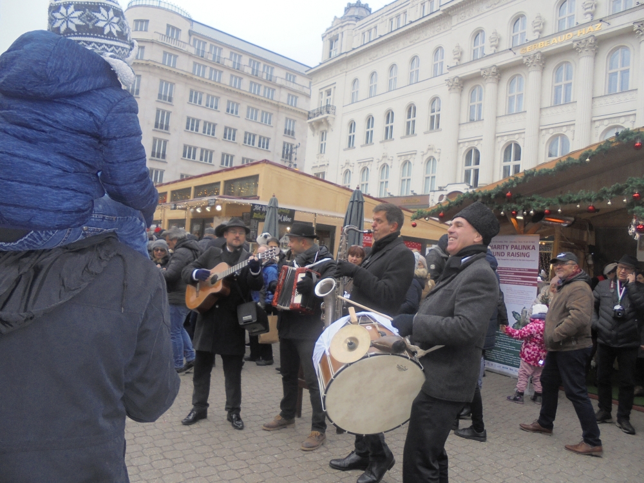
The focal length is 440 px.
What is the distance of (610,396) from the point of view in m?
5.83

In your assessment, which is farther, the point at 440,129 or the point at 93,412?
the point at 440,129

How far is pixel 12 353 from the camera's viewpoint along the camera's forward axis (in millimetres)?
1228

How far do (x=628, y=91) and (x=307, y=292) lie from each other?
23939 mm

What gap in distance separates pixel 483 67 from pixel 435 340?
2768 centimetres

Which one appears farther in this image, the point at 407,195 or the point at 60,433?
the point at 407,195

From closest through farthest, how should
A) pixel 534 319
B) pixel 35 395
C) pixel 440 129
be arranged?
pixel 35 395, pixel 534 319, pixel 440 129

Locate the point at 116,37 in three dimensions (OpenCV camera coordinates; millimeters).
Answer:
(-687, -680, 1457)

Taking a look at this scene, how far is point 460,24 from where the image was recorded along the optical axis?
2822 centimetres

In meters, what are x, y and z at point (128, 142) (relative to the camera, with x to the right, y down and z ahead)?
(-0.60, -0.31, 1.36)

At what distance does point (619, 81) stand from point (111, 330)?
2690 centimetres

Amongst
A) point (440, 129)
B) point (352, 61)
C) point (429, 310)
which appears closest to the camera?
point (429, 310)

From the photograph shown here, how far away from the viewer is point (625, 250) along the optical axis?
880 centimetres

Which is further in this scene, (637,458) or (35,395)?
(637,458)

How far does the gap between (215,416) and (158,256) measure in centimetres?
332

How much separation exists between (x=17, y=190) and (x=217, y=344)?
144 inches

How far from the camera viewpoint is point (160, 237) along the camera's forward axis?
11523 mm

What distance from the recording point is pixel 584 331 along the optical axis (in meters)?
4.82

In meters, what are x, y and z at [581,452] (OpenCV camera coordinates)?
(2.77, 2.25, 4.66)

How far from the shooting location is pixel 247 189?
16188 mm

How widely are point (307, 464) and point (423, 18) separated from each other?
1265 inches

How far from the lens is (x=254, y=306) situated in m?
4.72

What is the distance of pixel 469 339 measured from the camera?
8.21 ft
